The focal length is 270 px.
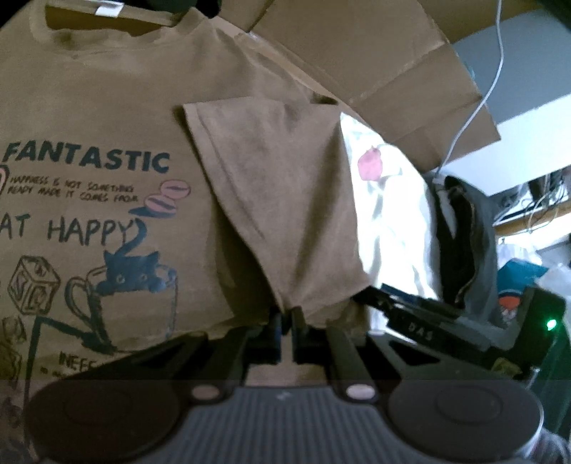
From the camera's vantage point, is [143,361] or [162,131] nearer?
[143,361]

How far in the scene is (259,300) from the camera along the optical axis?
6.85 inches

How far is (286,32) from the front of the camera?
290 mm

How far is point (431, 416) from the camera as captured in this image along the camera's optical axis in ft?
0.146

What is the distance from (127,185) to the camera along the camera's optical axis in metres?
0.134

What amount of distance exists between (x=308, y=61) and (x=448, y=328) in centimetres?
40.0

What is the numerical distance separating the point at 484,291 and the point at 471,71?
0.398 m

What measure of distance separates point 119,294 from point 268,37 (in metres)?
0.396

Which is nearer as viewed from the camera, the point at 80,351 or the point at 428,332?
the point at 80,351

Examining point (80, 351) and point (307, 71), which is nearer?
point (80, 351)

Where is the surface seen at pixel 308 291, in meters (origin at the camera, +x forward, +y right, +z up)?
(0.187, 0.018, -0.028)

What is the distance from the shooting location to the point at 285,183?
20.9cm

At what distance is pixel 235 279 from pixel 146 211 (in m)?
0.070

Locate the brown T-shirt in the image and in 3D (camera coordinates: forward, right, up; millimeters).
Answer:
[107, 118], at (129, -115, 88)

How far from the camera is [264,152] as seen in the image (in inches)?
7.90

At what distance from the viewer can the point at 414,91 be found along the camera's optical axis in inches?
13.24

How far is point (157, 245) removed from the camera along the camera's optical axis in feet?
0.459

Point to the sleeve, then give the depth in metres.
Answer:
(286, 200), 0.205 metres

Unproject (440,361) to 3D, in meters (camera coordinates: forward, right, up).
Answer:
(0.067, 0.049, -0.034)
